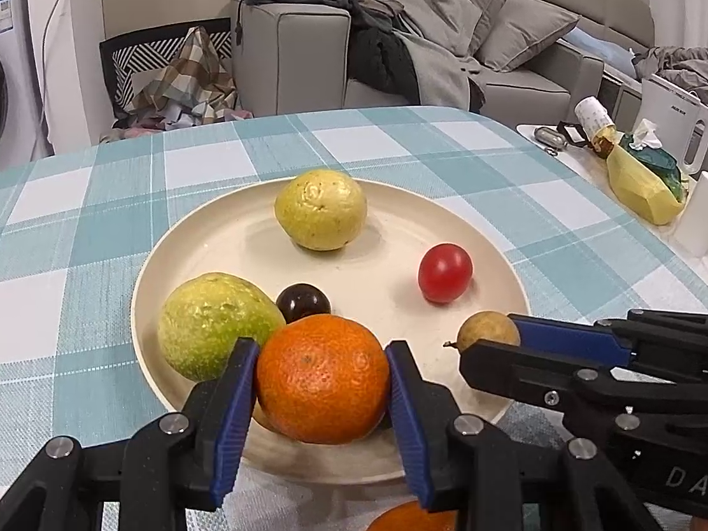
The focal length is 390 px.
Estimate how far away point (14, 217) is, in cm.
25.8
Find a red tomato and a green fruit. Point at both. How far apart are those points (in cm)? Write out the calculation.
Red tomato: at (446, 266), depth ≈ 19.3 cm
Green fruit: at (212, 309), depth ≈ 13.8 cm
Difference in the image plane ≈ 10.5 cm
Depth difference = 19.3 − 13.8 = 5.5 cm
Straight-line distance = √(difference in the image plane² + depth difference²) = √(10.5² + 5.5²) = 11.9 cm
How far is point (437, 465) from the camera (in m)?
0.069
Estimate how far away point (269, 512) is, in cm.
12.3
